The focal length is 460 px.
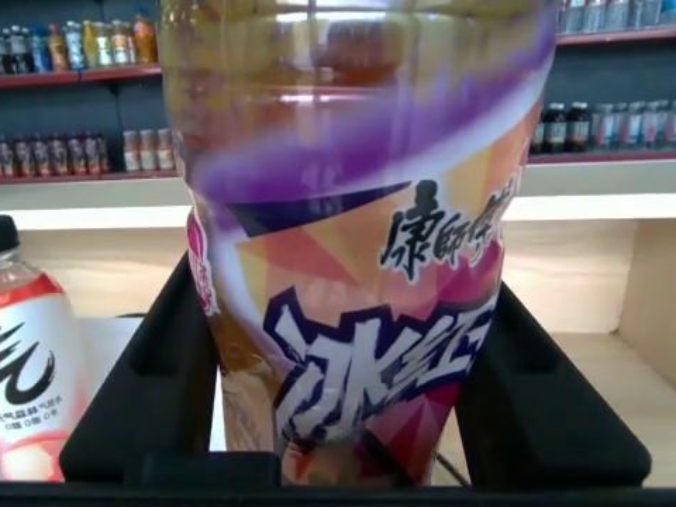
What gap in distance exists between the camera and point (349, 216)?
64 mm

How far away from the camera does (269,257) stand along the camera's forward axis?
2.69 inches

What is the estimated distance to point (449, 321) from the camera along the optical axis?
78 mm

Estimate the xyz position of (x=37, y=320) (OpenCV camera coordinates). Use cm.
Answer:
(-15.2, 3.4, 22.2)

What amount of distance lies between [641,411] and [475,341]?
39.0 centimetres

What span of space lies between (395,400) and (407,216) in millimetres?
36

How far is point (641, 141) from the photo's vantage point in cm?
162.9

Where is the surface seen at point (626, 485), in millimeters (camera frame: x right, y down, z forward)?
(39, 32, 68)

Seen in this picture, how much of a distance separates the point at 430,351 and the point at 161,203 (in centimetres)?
35.9

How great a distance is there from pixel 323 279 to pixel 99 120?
6.352 ft

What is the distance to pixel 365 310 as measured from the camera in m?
0.07

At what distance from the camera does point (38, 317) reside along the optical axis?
22.3 cm

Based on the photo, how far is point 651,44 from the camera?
161.1 cm

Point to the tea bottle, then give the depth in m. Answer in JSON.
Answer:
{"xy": [359, 240], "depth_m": 0.066}

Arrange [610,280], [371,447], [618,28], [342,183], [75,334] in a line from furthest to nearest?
1. [618,28]
2. [610,280]
3. [75,334]
4. [371,447]
5. [342,183]

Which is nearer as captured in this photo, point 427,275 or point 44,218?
point 427,275

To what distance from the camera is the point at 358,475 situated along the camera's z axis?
3.67 inches

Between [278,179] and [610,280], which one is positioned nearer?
[278,179]
